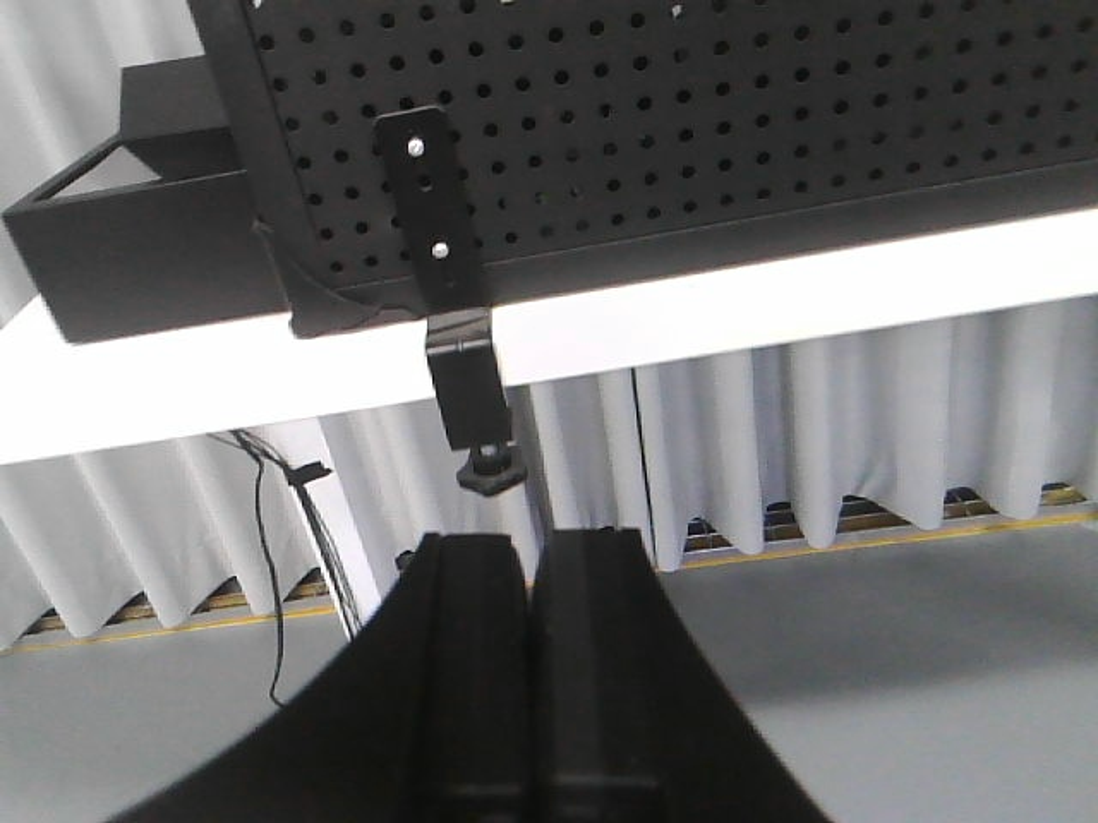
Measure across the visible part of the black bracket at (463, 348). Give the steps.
Actual size ~ 18.3 cm
Edges: (409, 111), (496, 493)
Size in pixels = sqrt((496 - 409)**2 + (493 - 111)**2) = 392 px
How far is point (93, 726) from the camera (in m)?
1.33
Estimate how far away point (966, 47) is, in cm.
33.9
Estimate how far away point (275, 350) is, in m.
0.40
